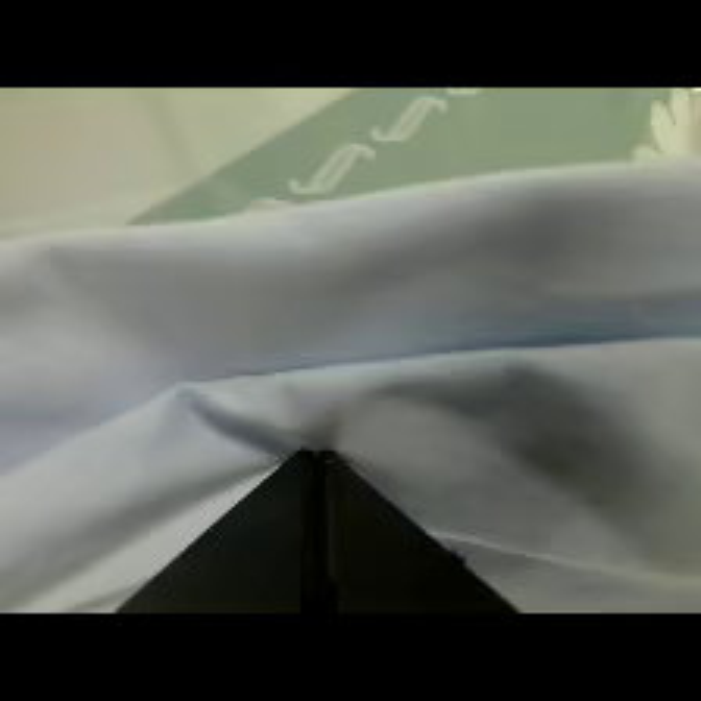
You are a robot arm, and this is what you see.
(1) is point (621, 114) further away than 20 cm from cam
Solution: Yes
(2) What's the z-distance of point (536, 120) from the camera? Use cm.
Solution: Somewhere near 25.9 cm.
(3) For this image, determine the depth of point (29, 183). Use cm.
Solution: About 17.5 cm from the camera.
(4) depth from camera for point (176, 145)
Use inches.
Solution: Depth: 7.6 in.
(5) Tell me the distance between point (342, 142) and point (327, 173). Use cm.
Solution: ~1.1 cm
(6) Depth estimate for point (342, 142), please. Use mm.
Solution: Roughly 219 mm.
